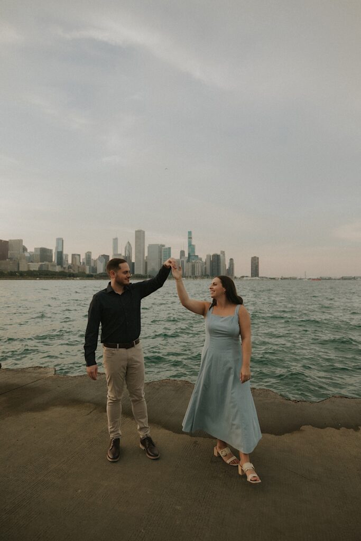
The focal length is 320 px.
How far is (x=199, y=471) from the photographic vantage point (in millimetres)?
3145

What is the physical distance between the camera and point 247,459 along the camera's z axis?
3137 mm

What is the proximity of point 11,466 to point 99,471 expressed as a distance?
2.91ft

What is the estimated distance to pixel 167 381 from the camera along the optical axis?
5832mm

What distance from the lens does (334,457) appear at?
11.0ft

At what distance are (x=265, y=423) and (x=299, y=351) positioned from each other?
1059 cm

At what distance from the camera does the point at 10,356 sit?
1262cm

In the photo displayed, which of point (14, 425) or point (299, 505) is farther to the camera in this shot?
point (14, 425)

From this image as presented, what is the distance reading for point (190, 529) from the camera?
2.43 meters

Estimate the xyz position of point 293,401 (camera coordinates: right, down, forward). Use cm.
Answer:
(169, 197, 485)

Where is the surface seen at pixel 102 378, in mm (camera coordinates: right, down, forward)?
(-1425, 1973, 5910)

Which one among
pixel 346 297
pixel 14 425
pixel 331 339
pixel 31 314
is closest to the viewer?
pixel 14 425

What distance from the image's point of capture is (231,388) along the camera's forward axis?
3.35 m

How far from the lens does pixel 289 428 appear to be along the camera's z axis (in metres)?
3.96

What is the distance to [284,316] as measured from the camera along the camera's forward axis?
25688 millimetres

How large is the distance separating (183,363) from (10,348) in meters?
7.86

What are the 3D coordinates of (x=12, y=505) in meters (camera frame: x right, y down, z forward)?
(-1.39, 1.95, 2.67)

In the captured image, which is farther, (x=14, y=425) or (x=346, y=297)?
(x=346, y=297)

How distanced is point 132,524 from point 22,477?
4.05 feet

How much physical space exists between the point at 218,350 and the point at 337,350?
12625 millimetres

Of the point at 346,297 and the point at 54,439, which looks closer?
the point at 54,439

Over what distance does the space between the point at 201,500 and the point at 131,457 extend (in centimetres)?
97

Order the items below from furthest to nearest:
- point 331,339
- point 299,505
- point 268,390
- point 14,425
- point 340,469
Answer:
point 331,339 > point 268,390 > point 14,425 > point 340,469 > point 299,505
